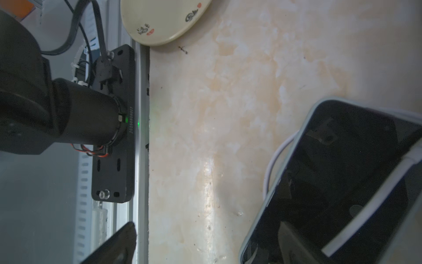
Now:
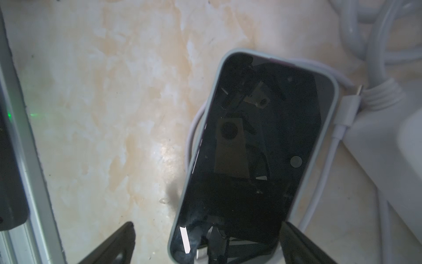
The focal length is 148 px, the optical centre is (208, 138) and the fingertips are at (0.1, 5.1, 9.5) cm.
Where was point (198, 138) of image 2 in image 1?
[282, 167]
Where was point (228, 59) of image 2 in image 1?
[322, 104]
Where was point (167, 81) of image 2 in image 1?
[258, 114]
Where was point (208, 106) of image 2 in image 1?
[297, 140]
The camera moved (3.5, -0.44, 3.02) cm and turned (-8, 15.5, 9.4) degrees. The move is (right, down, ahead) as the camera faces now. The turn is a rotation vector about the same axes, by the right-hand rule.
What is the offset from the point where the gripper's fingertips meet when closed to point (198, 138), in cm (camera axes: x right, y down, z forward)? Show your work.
Same point in image 1: (282, 167)
Lens distortion: small
With the camera's turn undone = (282, 167) rotated by (8, -15.5, -9.4) degrees = (238, 136)
Disparity in x = 238 - 198 = 40 px
Pixels from centre = 238 - 208 = 30 px
Depth = (focal length * move right - pixels from centre * move ahead) / disparity = (148 * 3.5 - 30 * 3.02) / 40 = (518 - 90.6) / 40 = 427.4 / 40 = 10.7 cm
Right of the camera = (x - centre x) * depth / focal length = (198 - 208) * 10.7 / 148 = -0.7 cm
Down from the camera = (y - centre y) * depth / focal length = (138 - 138) * 10.7 / 148 = 0.0 cm
From the fingertips = (right, down, depth) - fingertips = (-0.7, 0.0, 10.7) - (0.1, 5.1, 9.5) = (-0.8, -5.1, 1.2) cm
Would closing now pinch that exact spot? no
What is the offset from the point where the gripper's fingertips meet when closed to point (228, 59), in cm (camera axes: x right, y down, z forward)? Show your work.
Same point in image 1: (322, 104)
Lens distortion: small
With the camera's turn undone = (322, 104) rotated by (8, -15.5, -9.4) degrees = (264, 74)
Disparity in x = 264 - 228 = 36 px
Pixels from centre = 264 - 208 = 56 px
Depth = (focal length * move right - pixels from centre * move ahead) / disparity = (148 * 3.5 - 56 * 3.02) / 36 = (518 - 169.12) / 36 = 348.88 / 36 = 9.7 cm
Right of the camera: about 1.3 cm
Down from the camera: about -4.8 cm
From the fingertips = (right, down, depth) - fingertips = (1.3, -4.8, 9.7) - (0.1, 5.1, 9.5) = (1.2, -9.9, 0.2) cm
Would closing now pinch that exact spot? no
